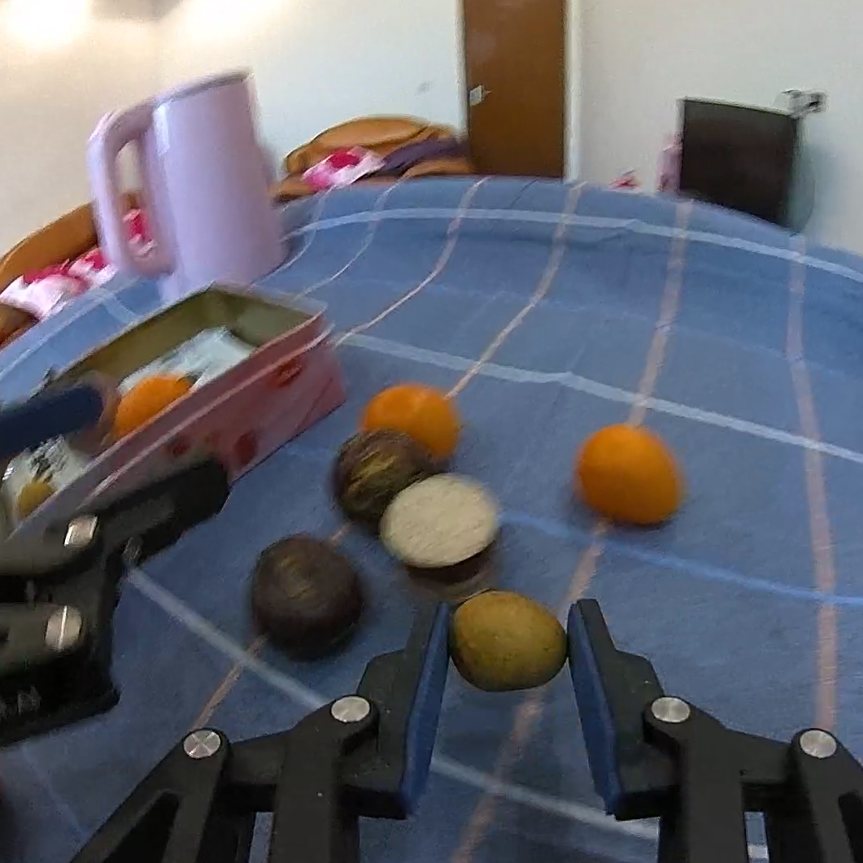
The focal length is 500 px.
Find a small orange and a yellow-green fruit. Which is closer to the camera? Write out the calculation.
Small orange: pixel (627, 472), depth ≈ 16.9 cm
Yellow-green fruit: pixel (505, 642), depth ≈ 10.9 cm
Comparison: 10.9 < 16.9
Closer: yellow-green fruit
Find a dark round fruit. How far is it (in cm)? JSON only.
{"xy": [306, 594], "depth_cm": 13.7}
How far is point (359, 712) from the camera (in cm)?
7.5
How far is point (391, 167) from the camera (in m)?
2.84
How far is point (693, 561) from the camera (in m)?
0.17
